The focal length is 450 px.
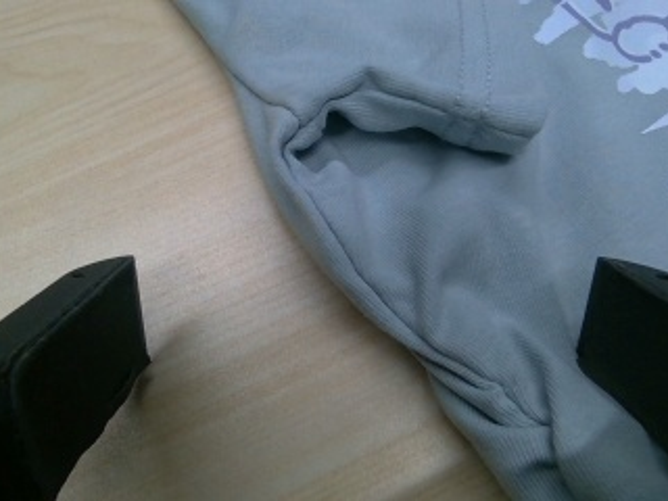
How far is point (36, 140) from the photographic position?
122mm

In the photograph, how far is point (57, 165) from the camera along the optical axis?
0.390ft

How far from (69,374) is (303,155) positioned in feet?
0.213

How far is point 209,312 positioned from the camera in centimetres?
10.2

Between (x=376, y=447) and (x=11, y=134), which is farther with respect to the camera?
(x=11, y=134)

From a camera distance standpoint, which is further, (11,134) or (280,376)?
(11,134)

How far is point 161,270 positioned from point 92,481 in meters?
0.046

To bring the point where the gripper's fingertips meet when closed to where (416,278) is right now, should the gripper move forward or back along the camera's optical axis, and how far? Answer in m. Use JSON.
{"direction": "back", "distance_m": 0.024}

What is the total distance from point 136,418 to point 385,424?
0.168ft

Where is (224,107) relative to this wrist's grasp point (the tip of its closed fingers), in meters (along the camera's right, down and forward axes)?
(-0.037, -0.048, 0.013)

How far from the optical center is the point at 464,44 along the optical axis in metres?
0.113

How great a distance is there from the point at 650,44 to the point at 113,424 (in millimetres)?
162

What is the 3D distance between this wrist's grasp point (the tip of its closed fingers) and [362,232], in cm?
2.4

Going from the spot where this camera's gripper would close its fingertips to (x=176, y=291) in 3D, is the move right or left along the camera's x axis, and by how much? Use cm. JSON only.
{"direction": "left", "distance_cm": 4.2}

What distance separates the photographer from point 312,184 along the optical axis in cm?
9.7

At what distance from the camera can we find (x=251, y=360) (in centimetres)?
9.8

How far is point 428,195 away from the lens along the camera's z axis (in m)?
0.098

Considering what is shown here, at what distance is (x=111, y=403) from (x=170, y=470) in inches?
0.92

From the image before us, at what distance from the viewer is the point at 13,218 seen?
0.368 ft

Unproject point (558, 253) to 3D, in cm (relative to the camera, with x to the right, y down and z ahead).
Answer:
(4.6, 0.1, 9.3)

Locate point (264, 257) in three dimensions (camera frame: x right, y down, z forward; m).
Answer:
(-0.017, 0.002, 0.108)

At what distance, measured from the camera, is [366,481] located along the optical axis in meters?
0.088

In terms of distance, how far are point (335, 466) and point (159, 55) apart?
0.408 feet

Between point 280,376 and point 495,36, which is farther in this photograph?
point 495,36

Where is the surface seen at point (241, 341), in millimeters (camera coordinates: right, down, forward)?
(-21, 20, 99)
